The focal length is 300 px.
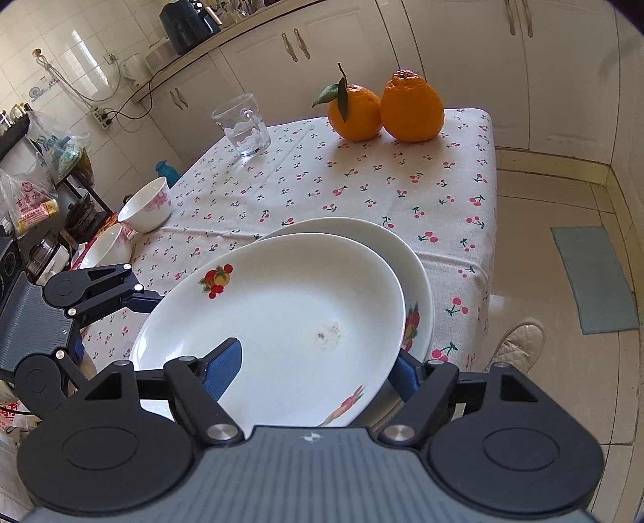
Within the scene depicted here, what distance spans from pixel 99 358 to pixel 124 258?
0.17 metres

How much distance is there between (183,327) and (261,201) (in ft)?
0.72

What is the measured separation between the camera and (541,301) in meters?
0.64

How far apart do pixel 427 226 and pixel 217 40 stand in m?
1.31

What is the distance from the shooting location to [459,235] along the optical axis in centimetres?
22.6

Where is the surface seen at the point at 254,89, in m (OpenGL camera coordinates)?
(-0.266, 0.861, -1.172)

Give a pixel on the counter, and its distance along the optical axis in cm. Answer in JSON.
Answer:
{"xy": [322, 189], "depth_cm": 33.6}

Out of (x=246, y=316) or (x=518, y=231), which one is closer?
(x=246, y=316)

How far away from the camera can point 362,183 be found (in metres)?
0.32

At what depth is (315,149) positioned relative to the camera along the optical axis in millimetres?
407

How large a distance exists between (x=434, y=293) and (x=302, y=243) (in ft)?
0.33

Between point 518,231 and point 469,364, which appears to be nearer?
point 469,364

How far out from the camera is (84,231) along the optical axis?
48.73 inches

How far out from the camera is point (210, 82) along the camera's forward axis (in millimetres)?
1206

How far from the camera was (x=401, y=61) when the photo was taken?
0.81m

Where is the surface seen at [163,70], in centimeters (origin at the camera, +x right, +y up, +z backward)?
(-81.4, 112.6, -119.5)

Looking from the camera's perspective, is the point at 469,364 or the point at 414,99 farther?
the point at 414,99

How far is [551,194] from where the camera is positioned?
80.2cm
